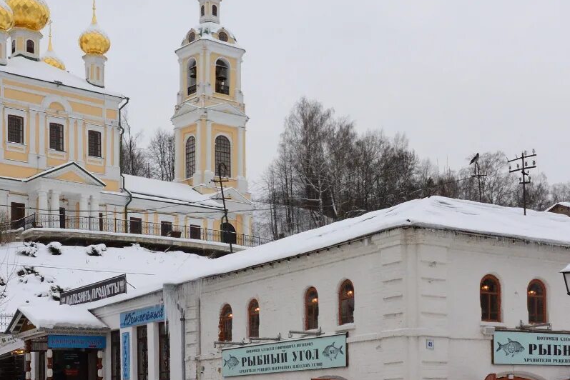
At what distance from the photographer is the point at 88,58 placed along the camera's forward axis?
7245 cm

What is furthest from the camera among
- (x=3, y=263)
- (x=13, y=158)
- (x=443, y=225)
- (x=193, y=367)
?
(x=13, y=158)

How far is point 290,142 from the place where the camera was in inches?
2767

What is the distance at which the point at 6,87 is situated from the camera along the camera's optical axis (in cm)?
6461

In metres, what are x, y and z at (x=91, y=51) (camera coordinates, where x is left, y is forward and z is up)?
(13.32, 72.32, 9.56)

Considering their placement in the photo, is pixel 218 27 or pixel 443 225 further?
pixel 218 27

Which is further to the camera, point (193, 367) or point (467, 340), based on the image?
point (193, 367)

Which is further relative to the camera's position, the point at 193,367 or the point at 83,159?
the point at 83,159

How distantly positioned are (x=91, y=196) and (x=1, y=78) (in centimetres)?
901

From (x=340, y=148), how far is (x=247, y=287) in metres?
44.5

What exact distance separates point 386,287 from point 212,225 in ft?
178

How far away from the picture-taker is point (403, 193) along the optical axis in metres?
66.6

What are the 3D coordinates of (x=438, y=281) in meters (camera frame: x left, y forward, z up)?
(-2.80, 18.85, -1.67)

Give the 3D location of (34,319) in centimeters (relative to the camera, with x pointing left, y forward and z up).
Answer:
(679, 2843, -353)

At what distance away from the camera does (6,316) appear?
44.7 m

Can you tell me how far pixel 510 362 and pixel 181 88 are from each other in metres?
59.0

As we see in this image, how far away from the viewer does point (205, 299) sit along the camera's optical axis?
2485 centimetres

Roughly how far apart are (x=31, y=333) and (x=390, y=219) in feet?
44.4

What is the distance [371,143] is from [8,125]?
921 inches

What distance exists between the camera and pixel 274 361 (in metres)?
21.9

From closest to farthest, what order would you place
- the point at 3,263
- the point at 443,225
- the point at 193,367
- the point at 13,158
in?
the point at 443,225, the point at 193,367, the point at 3,263, the point at 13,158

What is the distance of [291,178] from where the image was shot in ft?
241

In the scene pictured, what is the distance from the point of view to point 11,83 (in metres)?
64.8
